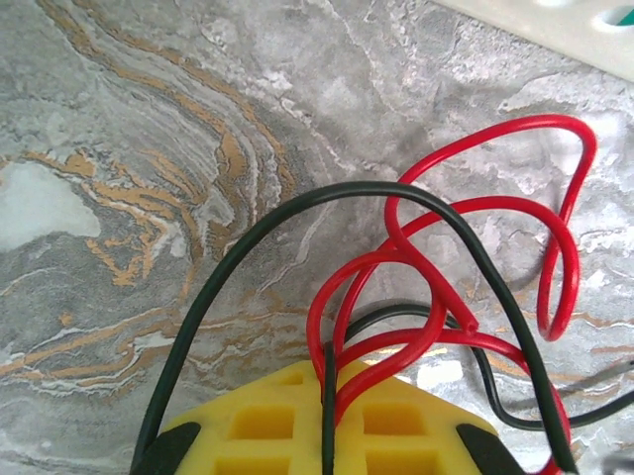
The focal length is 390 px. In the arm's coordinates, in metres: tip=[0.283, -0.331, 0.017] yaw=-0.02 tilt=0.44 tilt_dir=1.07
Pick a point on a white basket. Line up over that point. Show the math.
White basket: pixel (580, 29)
Spot straight below the gripper: (325, 380)
Gap right in the picture ≈ 0.052 m
Gap up in the picture ≈ 0.080 m
Picture right, in the arm's axes = (cos(yaw), sin(yaw)) = (cos(-0.02), sin(-0.02)) = (1.000, -0.020)
Picture up, in the arm's axes = (-sin(yaw), cos(yaw)) = (0.020, 1.000)
Move = gap right * picture right + gap up * picture up = 0.052 * (1.000, -0.020) + 0.080 * (0.020, 1.000) = (0.054, 0.079) m
New position = tip + move = (0.283, -0.331) + (0.054, 0.079) = (0.337, -0.252) m
Length of the move = sqrt(0.054^2 + 0.079^2) = 0.096 m
Lined up before moving (within 0.02 m)? 0.096 >= 0.02, so no
